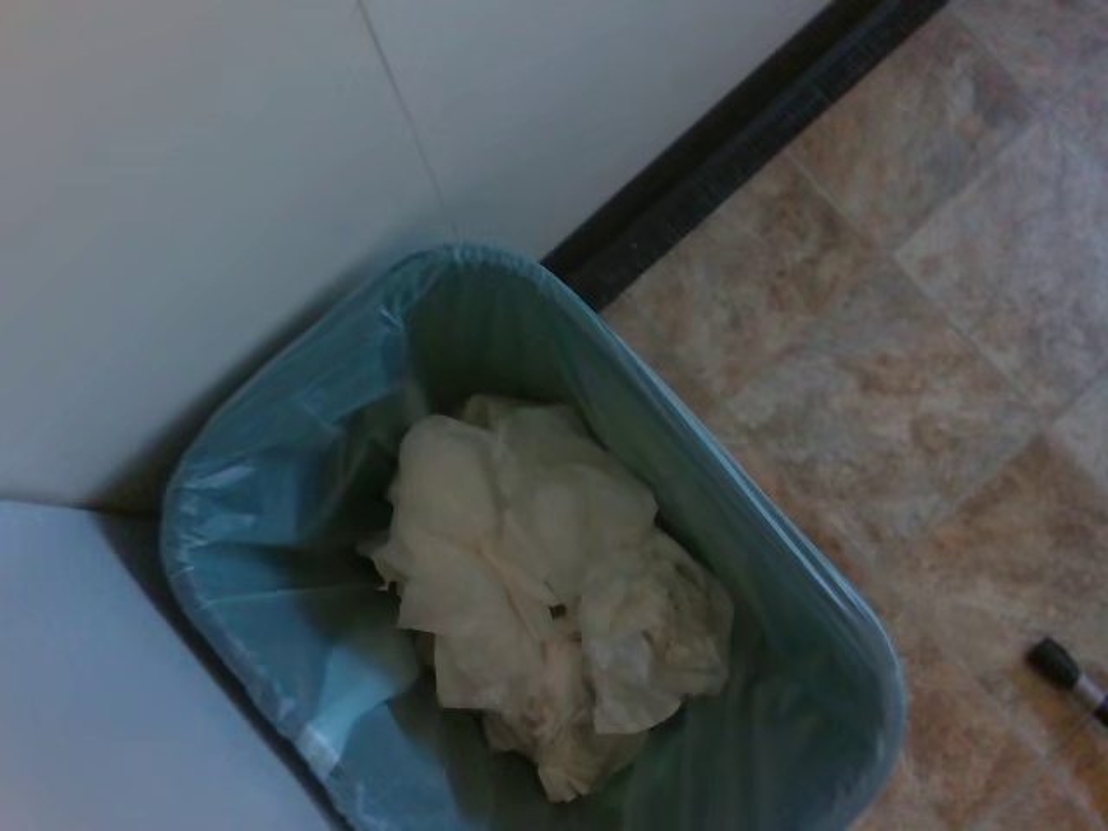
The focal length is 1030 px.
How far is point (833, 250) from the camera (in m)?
0.939
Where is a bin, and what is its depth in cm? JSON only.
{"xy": [274, 494], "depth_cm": 60.6}
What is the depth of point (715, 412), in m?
0.921
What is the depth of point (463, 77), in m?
0.480
